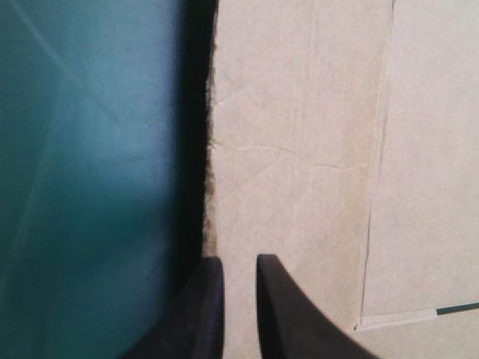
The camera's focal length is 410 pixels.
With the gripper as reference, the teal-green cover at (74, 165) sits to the left.
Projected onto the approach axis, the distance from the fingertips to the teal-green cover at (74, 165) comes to 4.8 centimeters.
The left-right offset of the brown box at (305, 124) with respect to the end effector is 3.0 centimeters right.
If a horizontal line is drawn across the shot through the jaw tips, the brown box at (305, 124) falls above it.
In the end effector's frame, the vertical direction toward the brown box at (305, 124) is up.
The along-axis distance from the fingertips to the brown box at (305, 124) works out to 8.1 centimeters.
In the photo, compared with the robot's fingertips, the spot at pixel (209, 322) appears lower.
